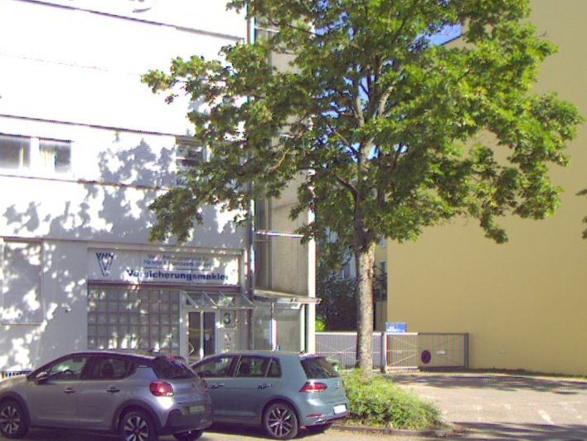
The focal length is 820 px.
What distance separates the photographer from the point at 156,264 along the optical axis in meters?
22.1

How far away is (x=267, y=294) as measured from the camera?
23.0 metres

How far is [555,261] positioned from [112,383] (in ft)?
89.7

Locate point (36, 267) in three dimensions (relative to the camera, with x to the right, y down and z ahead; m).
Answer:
(-6.47, 1.08, 19.98)

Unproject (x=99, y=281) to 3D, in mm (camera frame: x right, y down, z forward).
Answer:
(-5123, 1477, 21053)

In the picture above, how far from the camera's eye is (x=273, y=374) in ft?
46.3

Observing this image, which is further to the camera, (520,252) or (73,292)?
(520,252)

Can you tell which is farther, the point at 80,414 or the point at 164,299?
the point at 164,299

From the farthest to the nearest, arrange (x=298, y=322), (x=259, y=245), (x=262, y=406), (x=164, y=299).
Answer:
(x=259, y=245) → (x=298, y=322) → (x=164, y=299) → (x=262, y=406)

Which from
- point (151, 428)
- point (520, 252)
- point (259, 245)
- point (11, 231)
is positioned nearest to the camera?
point (151, 428)

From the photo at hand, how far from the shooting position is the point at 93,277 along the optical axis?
20.9m

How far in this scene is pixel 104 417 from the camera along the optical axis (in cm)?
1209

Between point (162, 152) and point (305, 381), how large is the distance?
10.3 m

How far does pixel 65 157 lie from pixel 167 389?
33.8ft

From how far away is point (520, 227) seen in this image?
124ft

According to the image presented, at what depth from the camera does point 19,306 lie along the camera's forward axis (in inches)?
773

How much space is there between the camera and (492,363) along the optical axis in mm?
37172

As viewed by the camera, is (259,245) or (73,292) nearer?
(73,292)

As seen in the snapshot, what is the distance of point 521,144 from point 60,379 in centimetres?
1007

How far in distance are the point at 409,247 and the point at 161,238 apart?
23.3 meters

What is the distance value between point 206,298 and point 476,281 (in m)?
19.9

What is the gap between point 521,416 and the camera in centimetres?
1783

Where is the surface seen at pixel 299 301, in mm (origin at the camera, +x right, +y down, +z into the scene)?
(146, 2307, 24513)
